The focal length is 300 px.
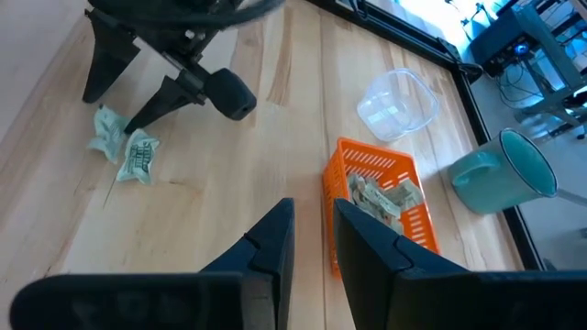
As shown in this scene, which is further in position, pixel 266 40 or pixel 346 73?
pixel 346 73

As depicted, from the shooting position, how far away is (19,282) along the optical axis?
0.658ft

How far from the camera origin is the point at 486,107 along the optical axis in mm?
2762

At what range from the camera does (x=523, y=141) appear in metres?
0.446

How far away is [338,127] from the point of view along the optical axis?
0.421 m

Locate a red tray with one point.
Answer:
(340,192)

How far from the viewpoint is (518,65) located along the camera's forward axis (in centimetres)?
321.1

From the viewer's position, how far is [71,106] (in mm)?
272

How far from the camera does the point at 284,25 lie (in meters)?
0.486

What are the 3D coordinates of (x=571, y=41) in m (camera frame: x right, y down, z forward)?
(3.052, -1.320, 3.225)

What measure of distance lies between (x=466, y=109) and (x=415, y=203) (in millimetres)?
395

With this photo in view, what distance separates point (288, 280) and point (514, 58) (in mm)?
3893

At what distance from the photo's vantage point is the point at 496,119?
2.721 meters

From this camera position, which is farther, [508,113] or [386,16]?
[508,113]

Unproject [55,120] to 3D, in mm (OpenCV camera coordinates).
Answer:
(-208, -37, 260)

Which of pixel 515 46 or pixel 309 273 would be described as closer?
pixel 309 273

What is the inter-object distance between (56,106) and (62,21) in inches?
4.38

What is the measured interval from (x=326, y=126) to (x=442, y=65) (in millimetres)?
429
